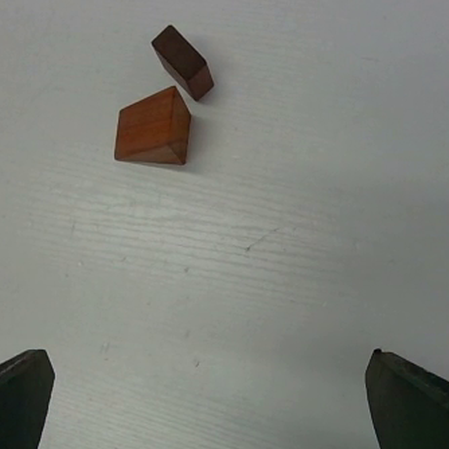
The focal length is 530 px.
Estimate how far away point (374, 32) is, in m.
0.281
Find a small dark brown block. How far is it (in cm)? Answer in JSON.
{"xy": [184, 62], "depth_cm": 26.6}
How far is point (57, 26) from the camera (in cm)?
30.9
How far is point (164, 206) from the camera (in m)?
0.296
